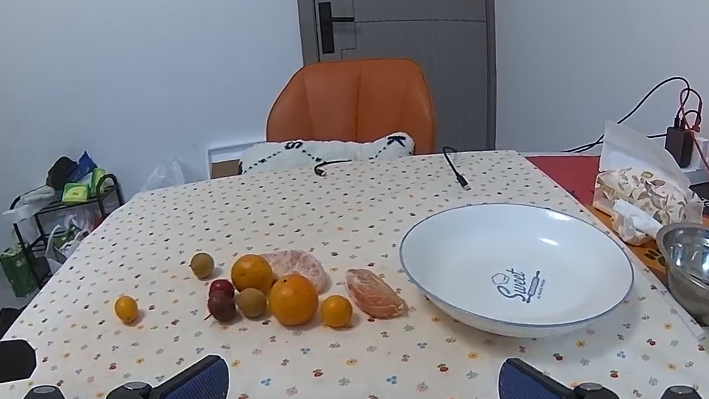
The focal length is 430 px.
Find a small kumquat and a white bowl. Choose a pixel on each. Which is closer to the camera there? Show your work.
Small kumquat: pixel (337, 310), depth ~ 33.7 cm
White bowl: pixel (463, 236), depth ~ 42.3 cm
Depths: 33.7 < 42.3
Answer: small kumquat
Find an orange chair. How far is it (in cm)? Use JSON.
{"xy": [355, 106], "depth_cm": 114.5}
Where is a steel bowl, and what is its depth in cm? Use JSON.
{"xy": [690, 281], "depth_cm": 27.9}
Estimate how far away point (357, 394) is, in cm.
27.9
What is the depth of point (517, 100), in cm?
165.8
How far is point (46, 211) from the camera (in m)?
1.69
